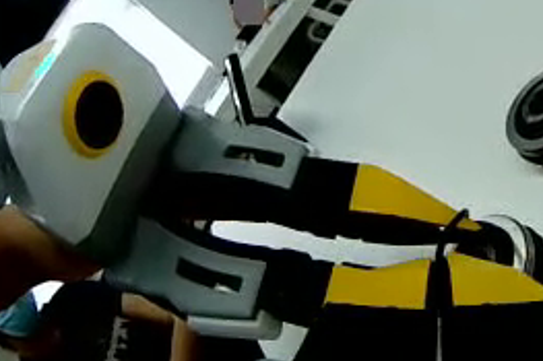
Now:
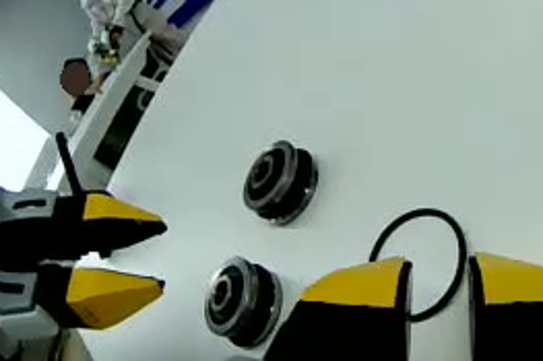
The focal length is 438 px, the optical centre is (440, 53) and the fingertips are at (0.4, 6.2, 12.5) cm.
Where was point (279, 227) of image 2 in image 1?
out of view
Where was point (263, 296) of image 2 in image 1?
[540, 266]
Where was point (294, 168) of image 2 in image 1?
out of view
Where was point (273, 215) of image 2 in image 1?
out of view
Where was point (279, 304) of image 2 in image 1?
out of view
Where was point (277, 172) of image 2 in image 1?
out of view
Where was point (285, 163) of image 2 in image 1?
out of view
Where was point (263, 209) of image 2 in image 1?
[539, 152]
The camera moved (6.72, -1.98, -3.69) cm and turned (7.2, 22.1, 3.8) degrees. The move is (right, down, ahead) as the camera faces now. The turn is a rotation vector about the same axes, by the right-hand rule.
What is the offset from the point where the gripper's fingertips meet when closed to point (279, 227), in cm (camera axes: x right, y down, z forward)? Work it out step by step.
In image 1: out of view, so can't triangulate
Estimated depth ≈ 20.4 cm
Right of the camera ≈ -8.3 cm
Down from the camera ≈ 9.1 cm
Offset = (right, down, depth) − fingertips = (-8.3, 9.1, 20.4) − (0.4, 6.2, 12.5) = (-8.7, 2.9, 7.9) cm
If I closed now, would that point be between the fingertips? no
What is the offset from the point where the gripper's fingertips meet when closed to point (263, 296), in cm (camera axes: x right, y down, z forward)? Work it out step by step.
In image 1: (540, 266)
Lens distortion: too large to triangulate
Estimated depth ≈ 16.1 cm
Right of the camera ≈ -7.8 cm
Down from the camera ≈ 10.8 cm
Offset = (right, down, depth) − fingertips = (-7.8, 10.8, 16.1) − (0.4, 6.2, 12.5) = (-8.2, 4.6, 3.6) cm
If I closed now, would that point be between the fingertips? no
